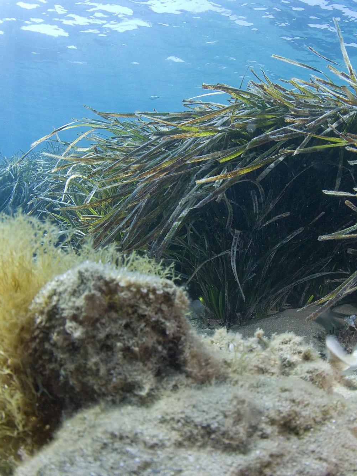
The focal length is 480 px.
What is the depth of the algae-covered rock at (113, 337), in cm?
40.3
